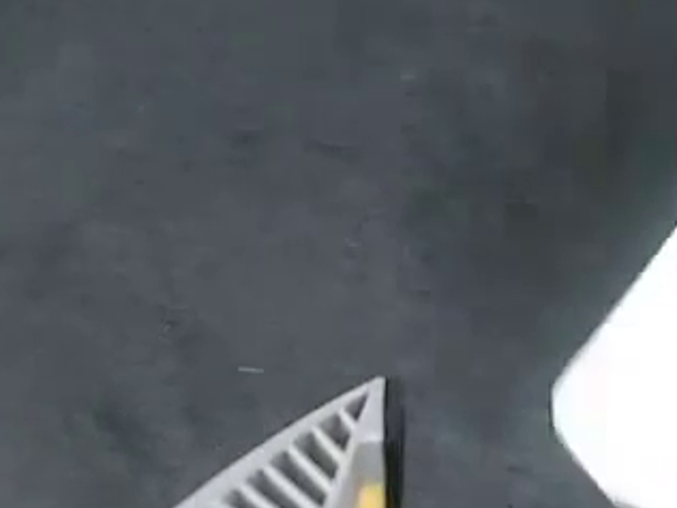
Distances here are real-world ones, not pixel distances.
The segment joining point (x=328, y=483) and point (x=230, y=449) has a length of 2.2 in.
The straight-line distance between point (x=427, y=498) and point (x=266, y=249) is 1.8 in.
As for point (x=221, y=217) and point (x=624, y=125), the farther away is point (x=221, y=217).
